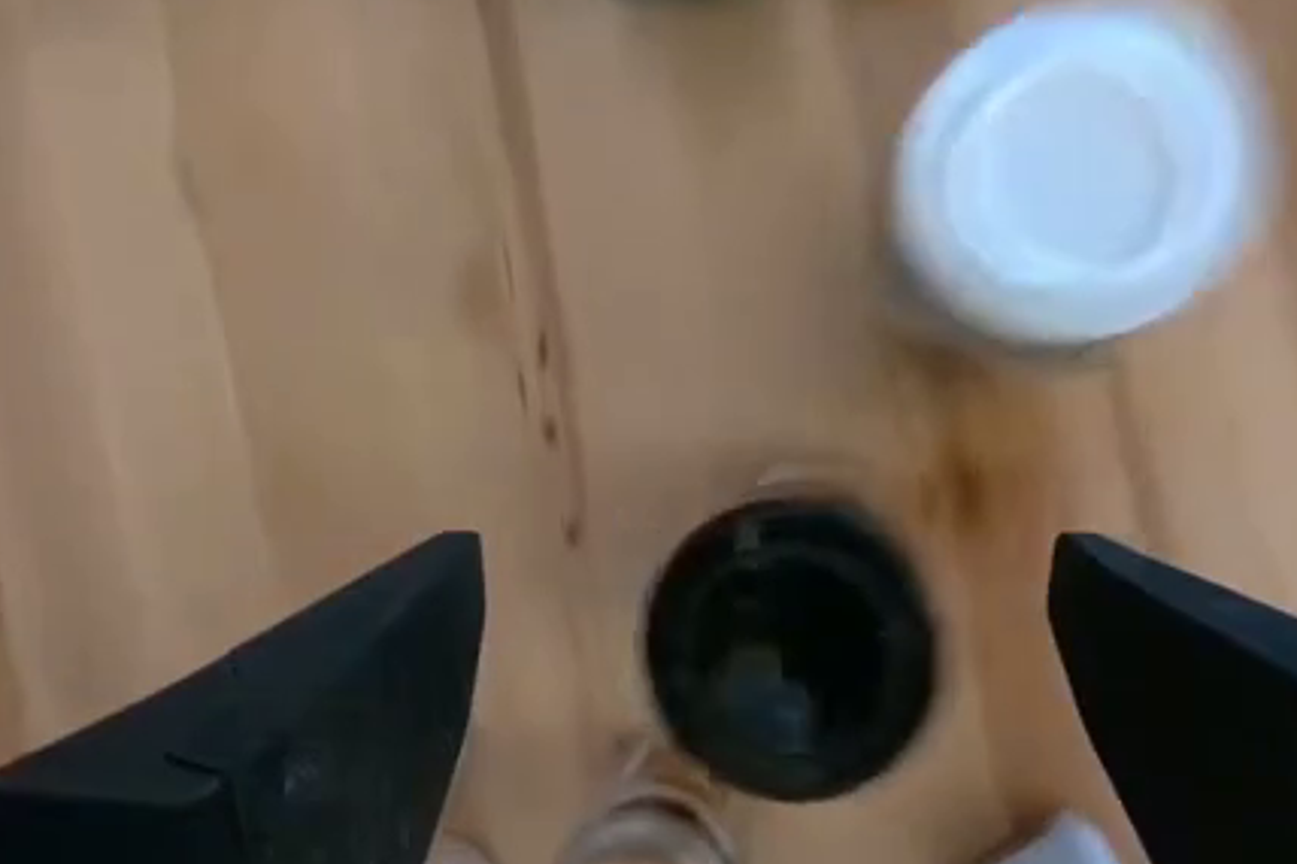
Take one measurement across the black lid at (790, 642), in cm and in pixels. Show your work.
Actual span ≈ 4.3 cm
Endpoints: (790, 498), (790, 798)
Span in the image = 798 - 498 = 300 px
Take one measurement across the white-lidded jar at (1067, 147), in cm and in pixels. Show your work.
Actual span ≈ 4.3 cm
Endpoints: (1016, 20), (1139, 326)
Span in the image = sqrt((1139 - 1016)^2 + (326 - 20)^2) = 330 px
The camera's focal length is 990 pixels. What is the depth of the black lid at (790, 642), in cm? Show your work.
Depth = focal length * actual span / span in the image = 990 * 4.3 / 300 = 14.2 cm
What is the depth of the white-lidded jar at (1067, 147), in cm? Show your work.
Depth = focal length * actual span / span in the image = 990 * 4.3 / 330 = 12.9 cm
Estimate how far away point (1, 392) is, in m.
0.276
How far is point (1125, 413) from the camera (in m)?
0.227
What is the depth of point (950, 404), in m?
0.234
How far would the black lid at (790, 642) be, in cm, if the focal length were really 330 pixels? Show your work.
Depth = focal length * actual span / span in the image = 330 * 4.3 / 300 = 4.7 cm
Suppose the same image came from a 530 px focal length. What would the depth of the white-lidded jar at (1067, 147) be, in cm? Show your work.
Depth = focal length * actual span / span in the image = 530 * 4.3 / 330 = 6.9 cm
